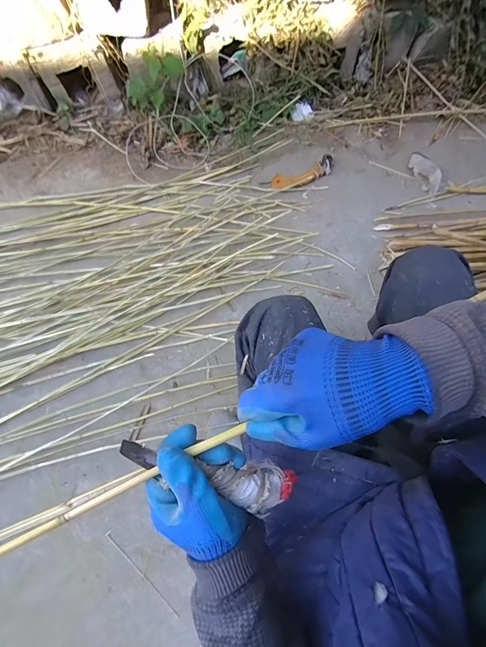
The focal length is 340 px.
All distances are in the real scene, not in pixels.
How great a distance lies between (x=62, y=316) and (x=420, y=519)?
0.910 metres

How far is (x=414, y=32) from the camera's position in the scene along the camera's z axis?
1.122 metres

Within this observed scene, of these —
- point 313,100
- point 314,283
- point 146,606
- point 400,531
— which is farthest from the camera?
point 313,100

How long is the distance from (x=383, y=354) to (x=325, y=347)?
0.136 feet

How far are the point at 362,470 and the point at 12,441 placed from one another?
0.818 m

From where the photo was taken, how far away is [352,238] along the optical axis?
1013mm

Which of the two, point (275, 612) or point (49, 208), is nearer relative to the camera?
point (275, 612)

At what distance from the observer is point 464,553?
0.842 ft

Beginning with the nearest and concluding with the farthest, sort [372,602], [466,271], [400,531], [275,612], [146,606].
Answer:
[372,602] → [400,531] → [275,612] → [466,271] → [146,606]

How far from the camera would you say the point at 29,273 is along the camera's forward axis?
3.118ft

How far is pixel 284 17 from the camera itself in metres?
1.046

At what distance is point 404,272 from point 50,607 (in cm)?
96.5

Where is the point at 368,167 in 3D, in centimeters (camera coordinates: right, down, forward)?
(41.3, -51.5, 110.8)

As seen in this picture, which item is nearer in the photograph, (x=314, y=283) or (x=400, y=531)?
(x=400, y=531)

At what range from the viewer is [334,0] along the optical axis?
1.089 m

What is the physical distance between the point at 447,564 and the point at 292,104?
50.20 inches

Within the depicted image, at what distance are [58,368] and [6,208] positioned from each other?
55.3cm

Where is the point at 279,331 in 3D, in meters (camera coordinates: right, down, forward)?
(0.054, 0.011, 0.498)

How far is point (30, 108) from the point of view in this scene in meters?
1.088

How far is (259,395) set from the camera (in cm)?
25.3

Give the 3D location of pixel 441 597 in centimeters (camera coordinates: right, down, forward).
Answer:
(12.6, 17.4, 21.2)

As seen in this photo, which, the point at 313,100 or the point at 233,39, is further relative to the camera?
the point at 313,100

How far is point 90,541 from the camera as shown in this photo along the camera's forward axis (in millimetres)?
744
